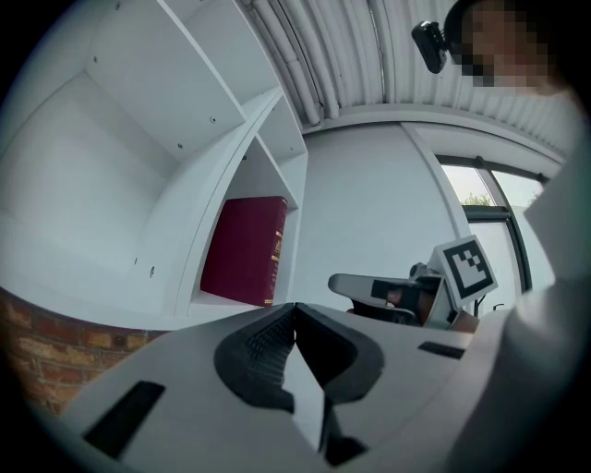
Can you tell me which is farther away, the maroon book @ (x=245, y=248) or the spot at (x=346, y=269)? The spot at (x=346, y=269).
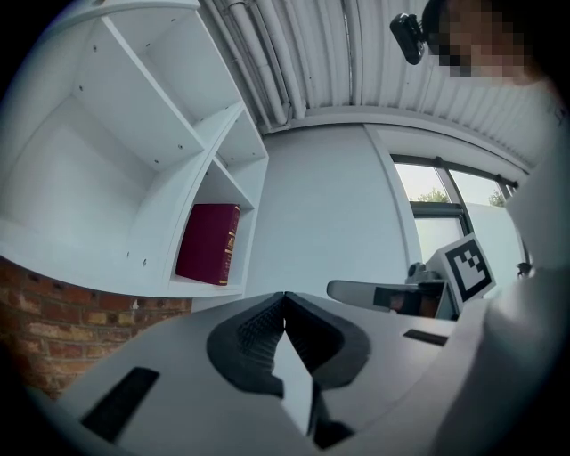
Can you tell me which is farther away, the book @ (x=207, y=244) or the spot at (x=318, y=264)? The spot at (x=318, y=264).
